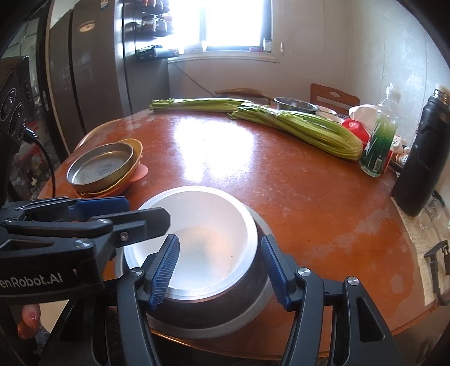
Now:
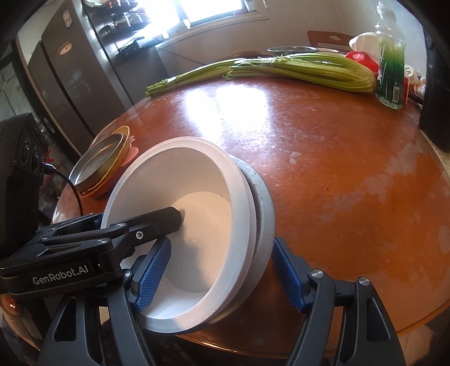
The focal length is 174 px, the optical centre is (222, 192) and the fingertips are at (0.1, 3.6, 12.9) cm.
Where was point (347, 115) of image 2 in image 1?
[332, 180]
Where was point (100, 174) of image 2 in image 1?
[106, 183]
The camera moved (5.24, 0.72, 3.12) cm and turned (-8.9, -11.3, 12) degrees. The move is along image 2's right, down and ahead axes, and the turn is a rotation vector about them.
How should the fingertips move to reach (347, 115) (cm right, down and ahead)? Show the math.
In image 1: (332, 180)
Lens distortion: too large to triangulate
Depth by eye ~ 19.6 cm
Right of the camera ~ 19.4 cm
Down from the camera ~ -11.8 cm
Offset = (right, down, depth) - fingertips = (19.4, -11.8, 19.6) - (0.1, 3.6, 12.9) = (19.3, -15.4, 6.7) cm
Between the fingers? no
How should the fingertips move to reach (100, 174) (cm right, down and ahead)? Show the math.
In image 1: (106, 183)
Lens distortion: too large to triangulate
Depth by eye ~ 21.1 cm
Right of the camera ~ -18.0 cm
Down from the camera ~ -2.6 cm
Offset = (right, down, depth) - fingertips = (-18.0, -2.6, 21.1) - (0.1, 3.6, 12.9) = (-18.1, -6.2, 8.2) cm
Between the fingers? no
